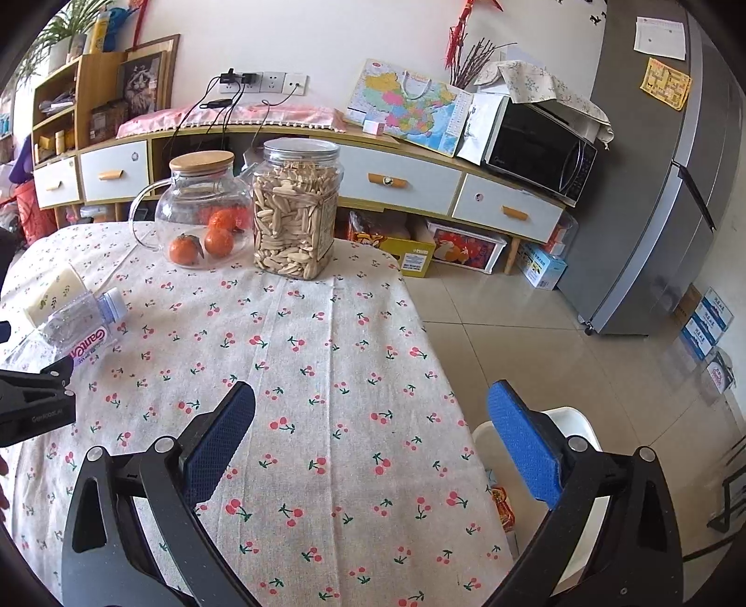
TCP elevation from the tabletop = 9.9cm
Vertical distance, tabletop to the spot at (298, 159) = 13.8cm
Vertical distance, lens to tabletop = 20.8cm
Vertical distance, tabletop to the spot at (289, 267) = 1.5cm
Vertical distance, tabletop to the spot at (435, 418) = 0.0cm
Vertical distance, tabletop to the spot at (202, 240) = 3.2cm
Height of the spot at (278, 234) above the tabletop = 5.1cm
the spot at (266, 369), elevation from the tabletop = 0.0cm
